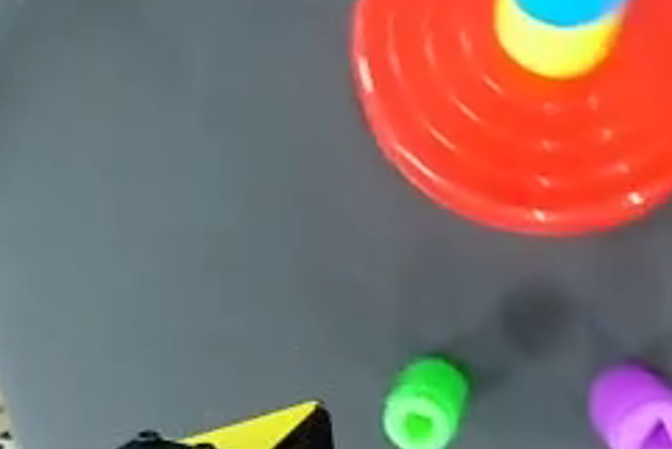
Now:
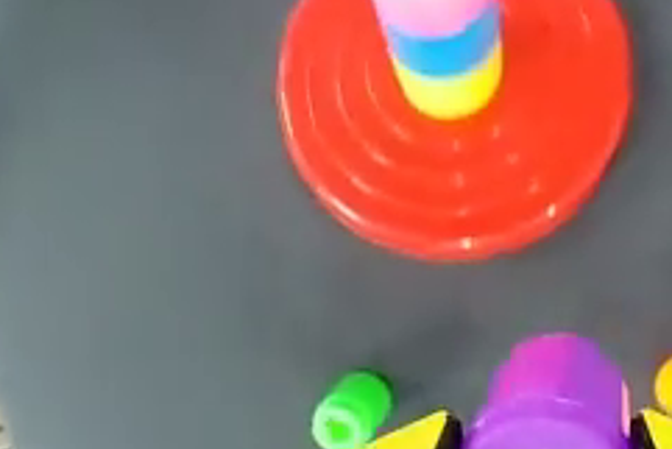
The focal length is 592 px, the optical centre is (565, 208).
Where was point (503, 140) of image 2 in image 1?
[601, 112]
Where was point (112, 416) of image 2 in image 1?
[135, 401]
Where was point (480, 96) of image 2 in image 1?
[594, 55]
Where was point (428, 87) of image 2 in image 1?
[544, 38]
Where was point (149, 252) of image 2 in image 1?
[188, 217]
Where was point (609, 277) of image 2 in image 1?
out of view
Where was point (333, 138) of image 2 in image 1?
[418, 95]
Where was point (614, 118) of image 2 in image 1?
out of view
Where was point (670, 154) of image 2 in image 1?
out of view
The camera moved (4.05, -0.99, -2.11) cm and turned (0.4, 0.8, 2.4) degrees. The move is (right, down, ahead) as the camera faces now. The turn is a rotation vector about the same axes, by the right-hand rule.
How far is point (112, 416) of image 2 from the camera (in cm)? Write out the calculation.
Match in image 1: (135, 401)
Lens distortion: too large to triangulate
Estimated depth ~ 24.9 cm
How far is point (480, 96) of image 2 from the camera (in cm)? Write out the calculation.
Match in image 1: (594, 55)
Lens distortion: small
With the camera's turn undone = (594, 55) rotated by (-0.4, -0.8, -2.4) degrees = (579, 59)
Parallax in x = 579 - 480 = 99 px
Pixels from centre = 579 - 565 = 14 px
Depth = (focal length * move right - pixels from centre * move ahead) / parallax = (592 * 4.05 - 14 * (-2.11)) / 99 = (2397.6 - (-29.54)) / 99 = 2427.14 / 99 = 24.5 cm
